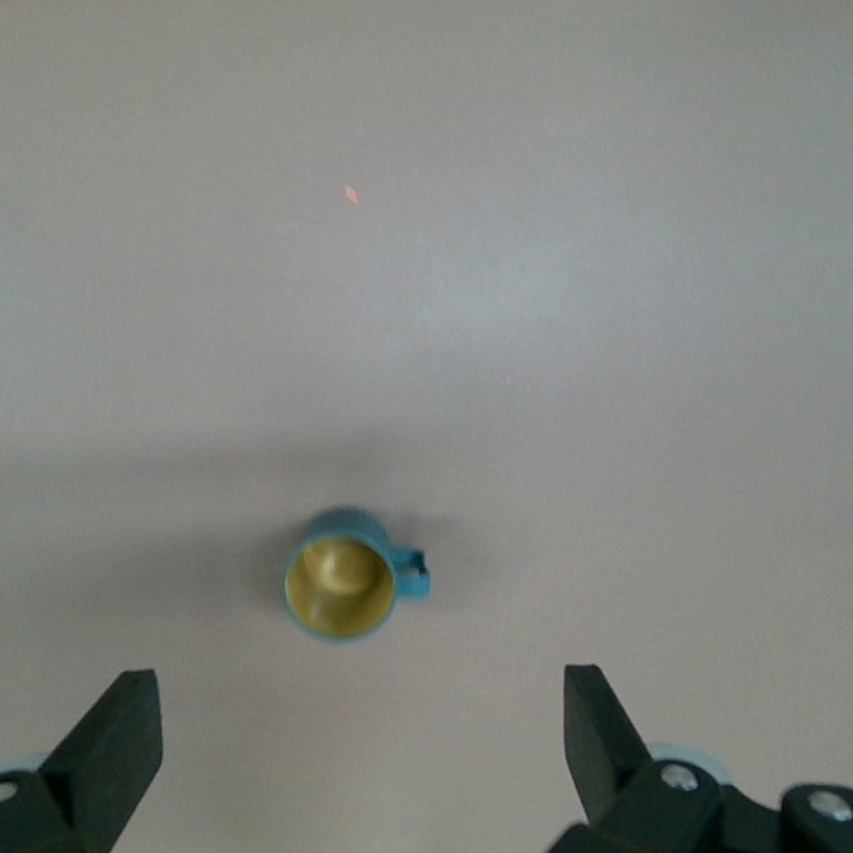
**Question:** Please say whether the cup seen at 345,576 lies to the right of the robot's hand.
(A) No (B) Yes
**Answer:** A

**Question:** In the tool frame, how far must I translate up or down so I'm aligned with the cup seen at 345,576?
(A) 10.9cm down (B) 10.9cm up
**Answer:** A

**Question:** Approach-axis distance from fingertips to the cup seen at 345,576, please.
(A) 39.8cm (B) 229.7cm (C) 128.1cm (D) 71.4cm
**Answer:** A

